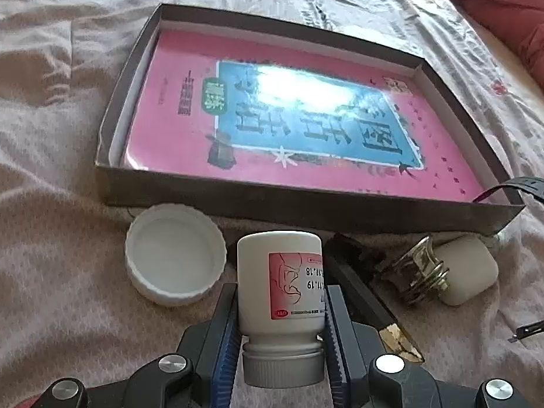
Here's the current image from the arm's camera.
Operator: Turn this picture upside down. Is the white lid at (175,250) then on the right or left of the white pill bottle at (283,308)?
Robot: Right.
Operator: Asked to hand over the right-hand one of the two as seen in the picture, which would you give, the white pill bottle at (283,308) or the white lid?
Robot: The white pill bottle.
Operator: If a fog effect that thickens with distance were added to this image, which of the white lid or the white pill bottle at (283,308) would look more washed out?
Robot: The white lid.
